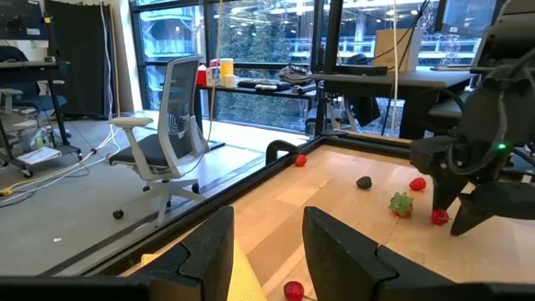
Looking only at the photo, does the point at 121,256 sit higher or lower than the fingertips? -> lower
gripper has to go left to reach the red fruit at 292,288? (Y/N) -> N
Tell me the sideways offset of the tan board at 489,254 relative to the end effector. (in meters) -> 0.312 right
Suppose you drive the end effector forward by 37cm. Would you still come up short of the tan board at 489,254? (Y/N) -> N
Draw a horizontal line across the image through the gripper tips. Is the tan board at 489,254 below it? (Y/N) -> Y
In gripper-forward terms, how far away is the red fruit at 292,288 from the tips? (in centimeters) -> 15.6
